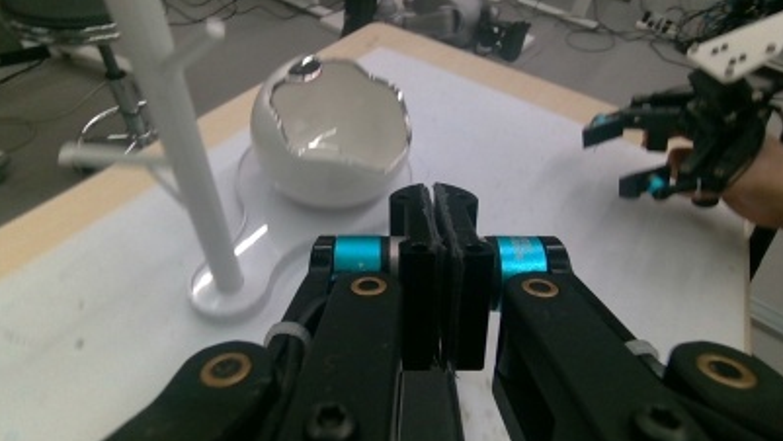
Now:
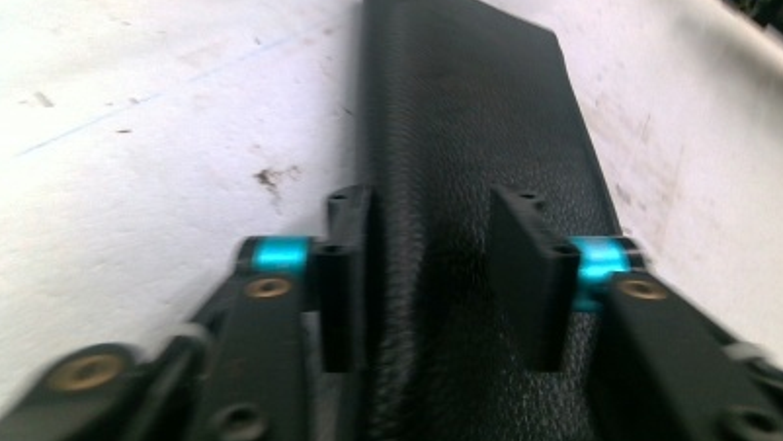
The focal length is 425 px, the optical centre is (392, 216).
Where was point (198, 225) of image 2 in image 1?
out of view
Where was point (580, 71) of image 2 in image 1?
hidden
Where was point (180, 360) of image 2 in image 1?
on the gripper
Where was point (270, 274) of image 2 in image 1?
on the gripper
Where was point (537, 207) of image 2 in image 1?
on the gripper
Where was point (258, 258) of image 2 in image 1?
on the gripper
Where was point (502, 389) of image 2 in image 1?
out of view
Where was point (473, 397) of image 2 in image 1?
out of view
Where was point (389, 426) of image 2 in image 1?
out of view
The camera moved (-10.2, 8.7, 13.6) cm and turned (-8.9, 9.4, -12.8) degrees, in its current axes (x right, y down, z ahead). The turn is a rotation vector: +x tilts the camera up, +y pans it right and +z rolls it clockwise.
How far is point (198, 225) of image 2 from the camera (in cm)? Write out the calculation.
Same point in image 1: out of view, so can't triangulate
Estimated depth ≈ 10.6 cm
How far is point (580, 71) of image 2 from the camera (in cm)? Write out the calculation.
Same point in image 1: hidden, so can't triangulate
Estimated depth ≈ 22.4 cm
